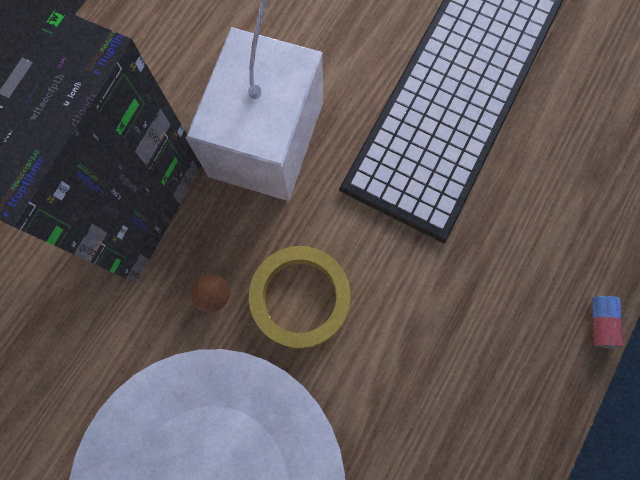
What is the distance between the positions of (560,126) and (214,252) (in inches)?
16.68

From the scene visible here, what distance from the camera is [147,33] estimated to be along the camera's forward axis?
0.636 m

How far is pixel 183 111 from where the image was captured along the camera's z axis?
610 millimetres

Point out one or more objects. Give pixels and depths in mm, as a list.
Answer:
- box (91, 147): 380 mm

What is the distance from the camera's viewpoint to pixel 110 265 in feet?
1.595

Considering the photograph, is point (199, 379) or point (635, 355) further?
point (635, 355)

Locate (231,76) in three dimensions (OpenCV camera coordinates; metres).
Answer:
(-0.086, -0.159, 0.502)

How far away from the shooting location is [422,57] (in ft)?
1.989

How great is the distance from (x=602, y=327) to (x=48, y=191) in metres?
0.517

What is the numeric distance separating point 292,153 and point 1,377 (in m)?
0.381

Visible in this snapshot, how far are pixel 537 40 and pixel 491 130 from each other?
0.435ft

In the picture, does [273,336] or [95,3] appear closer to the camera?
[273,336]

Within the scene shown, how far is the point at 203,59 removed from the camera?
0.627 metres

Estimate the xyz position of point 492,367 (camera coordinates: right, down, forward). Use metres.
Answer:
(0.179, 0.132, 0.536)

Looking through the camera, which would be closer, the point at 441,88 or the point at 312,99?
the point at 312,99

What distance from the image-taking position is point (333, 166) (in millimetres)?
592

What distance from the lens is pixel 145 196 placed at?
0.494 metres

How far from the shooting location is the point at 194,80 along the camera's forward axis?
24.41 inches
